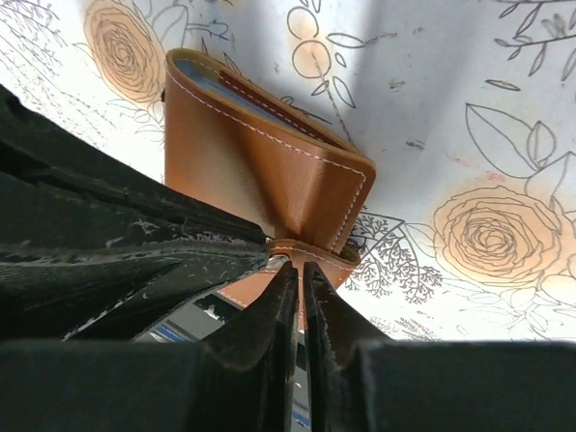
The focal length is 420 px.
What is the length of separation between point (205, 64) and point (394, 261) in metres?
0.095

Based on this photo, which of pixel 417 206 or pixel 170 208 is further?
pixel 417 206

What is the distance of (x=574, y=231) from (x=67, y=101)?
21.0 centimetres

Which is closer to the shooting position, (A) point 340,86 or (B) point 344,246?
(A) point 340,86

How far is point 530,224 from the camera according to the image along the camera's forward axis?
0.383 ft

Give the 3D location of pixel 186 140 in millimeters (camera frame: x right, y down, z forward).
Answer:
(-34, -25, 140)

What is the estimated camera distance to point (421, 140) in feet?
0.391

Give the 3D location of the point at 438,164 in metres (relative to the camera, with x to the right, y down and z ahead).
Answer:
(0.044, -0.015, 0.121)

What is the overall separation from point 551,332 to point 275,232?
0.098 meters

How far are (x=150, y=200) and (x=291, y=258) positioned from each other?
54mm

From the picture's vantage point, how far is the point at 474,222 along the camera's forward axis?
126mm

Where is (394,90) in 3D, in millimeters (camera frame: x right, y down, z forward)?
(29, -35, 114)

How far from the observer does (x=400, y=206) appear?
0.448ft

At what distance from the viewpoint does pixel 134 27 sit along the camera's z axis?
0.150 metres

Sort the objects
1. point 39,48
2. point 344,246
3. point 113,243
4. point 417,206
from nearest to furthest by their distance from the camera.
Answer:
point 113,243, point 417,206, point 344,246, point 39,48

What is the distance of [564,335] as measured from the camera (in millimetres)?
133

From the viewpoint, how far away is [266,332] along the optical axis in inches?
3.35

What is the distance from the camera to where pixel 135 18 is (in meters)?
0.147

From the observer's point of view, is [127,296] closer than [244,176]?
Yes

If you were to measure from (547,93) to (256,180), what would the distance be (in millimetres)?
83

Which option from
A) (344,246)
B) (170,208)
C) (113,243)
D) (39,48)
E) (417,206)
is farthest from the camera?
(39,48)

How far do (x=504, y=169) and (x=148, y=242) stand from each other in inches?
3.71

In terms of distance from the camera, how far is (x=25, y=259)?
0.074 meters
